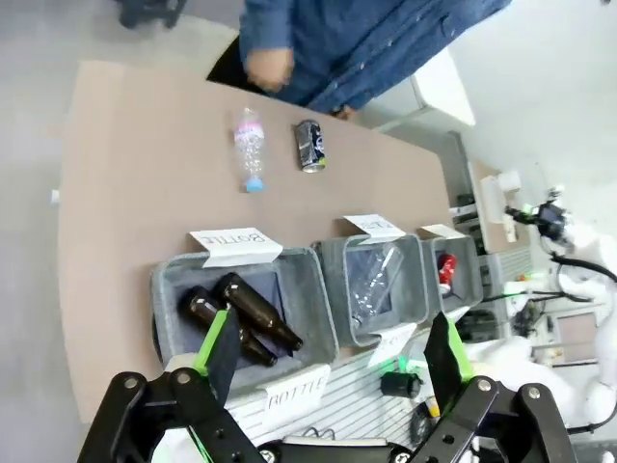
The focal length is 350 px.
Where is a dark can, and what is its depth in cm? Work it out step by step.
Location: (309, 139)
Endpoints: (306, 121), (314, 172)
Apparent size = √((314 − 306)² + (172 − 121)²) = 52 px
Actual size ≈ 11.8 cm
Distance from the camera = focal length × actual size ÷ apparent size = 350 × 11.8 ÷ 52 = 79.4 cm
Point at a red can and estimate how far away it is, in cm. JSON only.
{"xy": [446, 262], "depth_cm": 104.6}
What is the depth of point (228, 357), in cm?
13.0
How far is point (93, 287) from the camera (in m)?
0.455
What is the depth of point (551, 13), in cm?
148.2
